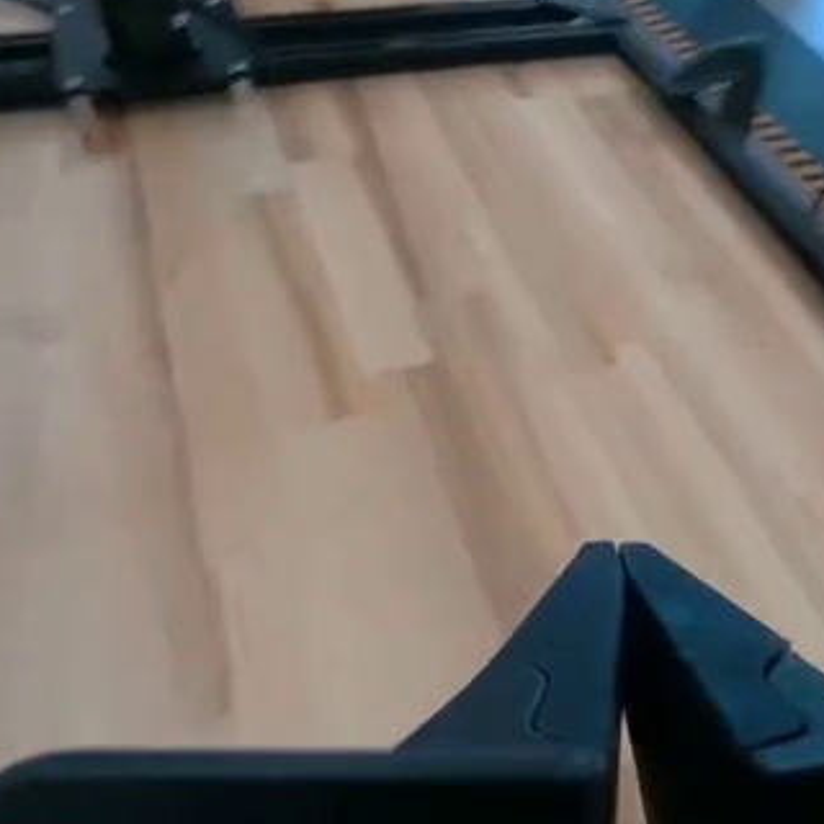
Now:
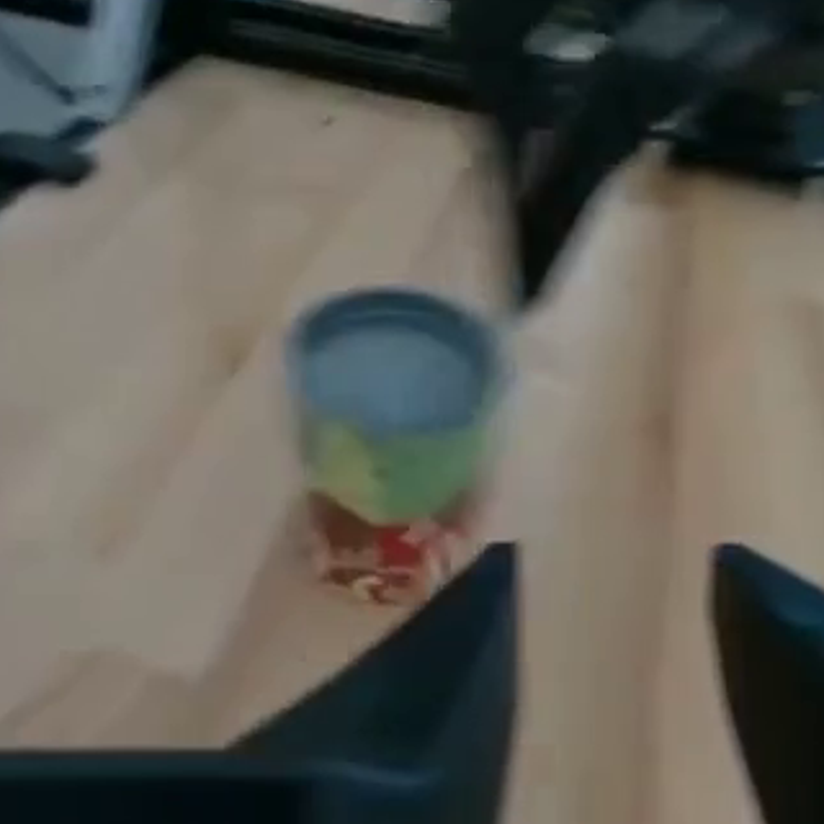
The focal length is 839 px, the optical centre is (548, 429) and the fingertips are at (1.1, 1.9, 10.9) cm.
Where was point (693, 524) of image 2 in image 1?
[202, 413]
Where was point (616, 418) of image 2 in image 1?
[119, 357]
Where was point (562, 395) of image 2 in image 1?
[69, 356]
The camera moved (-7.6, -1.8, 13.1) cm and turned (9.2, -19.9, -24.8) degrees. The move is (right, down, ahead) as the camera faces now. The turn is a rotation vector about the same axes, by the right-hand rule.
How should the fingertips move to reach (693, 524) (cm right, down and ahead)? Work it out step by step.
Match in image 1: (202, 413)
Lens distortion: small
With the camera's turn undone = (202, 413) rotated by (-9.2, 19.9, 24.8) degrees = (511, 468)
Parallax in x = 511 − 693 = -182 px
Pixels from centre = 511 − 548 = -37 px
Depth = (focal length × move right − pixels from centre × move ahead) / parallax = (839 × (-7.6) − (-37) × 13.1) / (-182) = (-6376.4 − (-484.7)) / (-182) = -5891.7 / (-182) = 32.4 cm
Right of the camera = (x − centre x) × depth / focal length = (693 − 548) × 32.4 / 839 = 5.6 cm
Down from the camera = (y − centre y) × depth / focal length = (524 − 429) × 32.4 / 839 = 3.7 cm
From the fingertips = (right, down, depth) − fingertips = (5.6, 3.7, 32.4) − (1.1, 1.9, 10.9) = (4.5, 1.8, 21.5) cm
Would closing now pinch that exact spot? no
